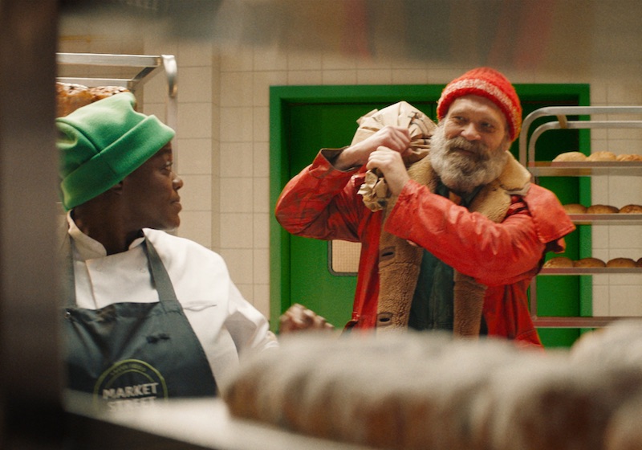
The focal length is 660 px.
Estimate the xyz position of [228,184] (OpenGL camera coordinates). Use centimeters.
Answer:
(-53, 23, -382)

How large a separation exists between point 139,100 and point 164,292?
139 cm

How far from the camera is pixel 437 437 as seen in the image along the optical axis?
225 mm

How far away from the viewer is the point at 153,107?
12.4ft

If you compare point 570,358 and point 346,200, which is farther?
point 346,200

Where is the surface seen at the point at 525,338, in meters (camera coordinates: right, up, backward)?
(0.38, -0.21, -1.24)

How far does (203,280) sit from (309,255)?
2.90 meters

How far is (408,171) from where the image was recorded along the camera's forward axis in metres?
1.38

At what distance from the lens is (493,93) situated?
1283 mm

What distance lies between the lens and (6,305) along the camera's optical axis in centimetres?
29

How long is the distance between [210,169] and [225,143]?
0.24m

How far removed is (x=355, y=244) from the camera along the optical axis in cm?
387

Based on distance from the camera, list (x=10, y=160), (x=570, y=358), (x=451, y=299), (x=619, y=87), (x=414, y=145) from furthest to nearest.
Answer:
(x=619, y=87) > (x=414, y=145) > (x=451, y=299) > (x=10, y=160) > (x=570, y=358)

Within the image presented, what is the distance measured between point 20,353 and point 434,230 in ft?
2.86

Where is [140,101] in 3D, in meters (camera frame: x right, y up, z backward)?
(-0.63, 0.43, -2.29)

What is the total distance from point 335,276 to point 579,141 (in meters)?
1.59

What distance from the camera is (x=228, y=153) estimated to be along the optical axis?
3832 mm

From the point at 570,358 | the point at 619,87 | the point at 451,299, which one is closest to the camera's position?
the point at 570,358

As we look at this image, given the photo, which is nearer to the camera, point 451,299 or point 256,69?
point 451,299

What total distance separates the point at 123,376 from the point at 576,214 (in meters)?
2.38

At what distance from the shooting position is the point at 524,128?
2705mm

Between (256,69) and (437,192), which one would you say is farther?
(256,69)

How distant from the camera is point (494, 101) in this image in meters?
1.30
